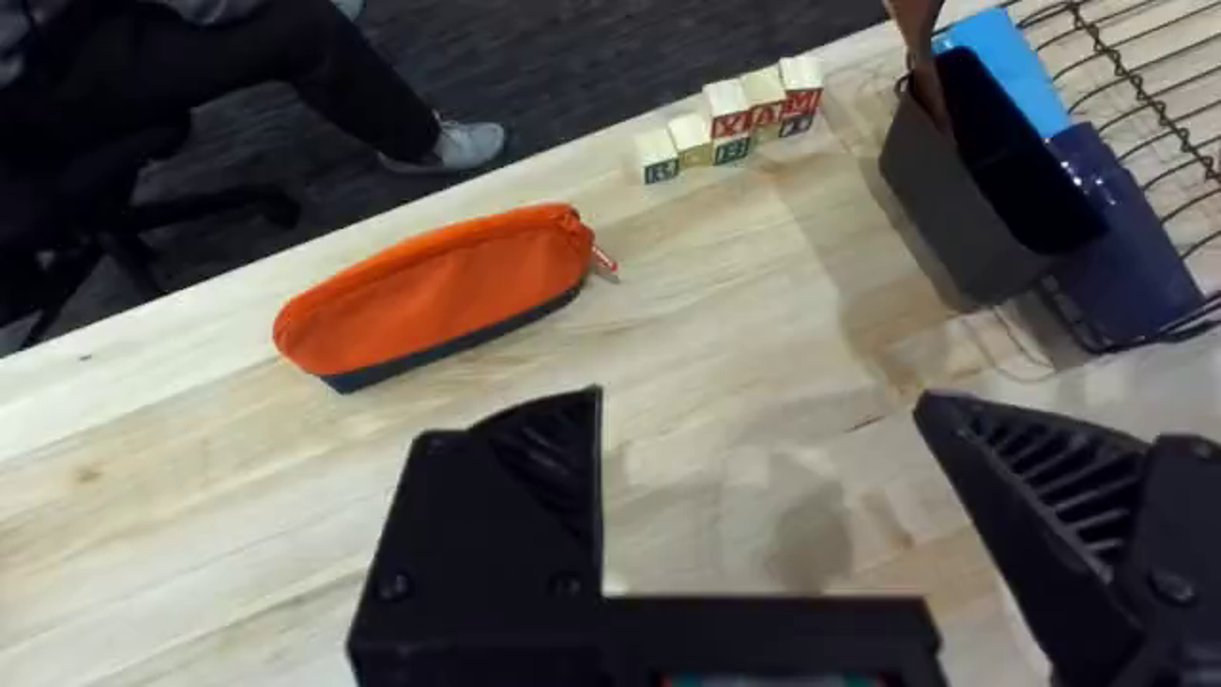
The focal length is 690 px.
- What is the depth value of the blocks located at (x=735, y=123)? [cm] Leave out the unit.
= 54.6
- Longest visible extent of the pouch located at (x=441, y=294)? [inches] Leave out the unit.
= 9.2
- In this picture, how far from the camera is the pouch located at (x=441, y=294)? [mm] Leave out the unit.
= 490
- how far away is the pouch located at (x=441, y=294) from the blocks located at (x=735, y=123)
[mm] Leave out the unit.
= 265
